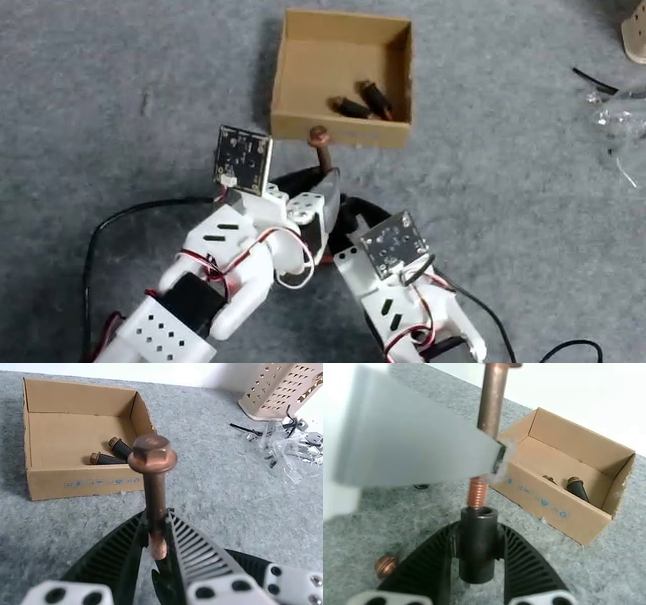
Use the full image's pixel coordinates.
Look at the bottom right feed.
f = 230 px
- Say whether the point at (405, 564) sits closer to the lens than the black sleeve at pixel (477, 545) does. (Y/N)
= Y
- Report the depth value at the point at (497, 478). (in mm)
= 107
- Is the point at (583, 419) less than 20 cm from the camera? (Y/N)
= N
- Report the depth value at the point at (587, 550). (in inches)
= 9
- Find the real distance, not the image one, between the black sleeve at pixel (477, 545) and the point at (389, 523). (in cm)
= 14
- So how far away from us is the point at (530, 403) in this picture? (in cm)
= 45
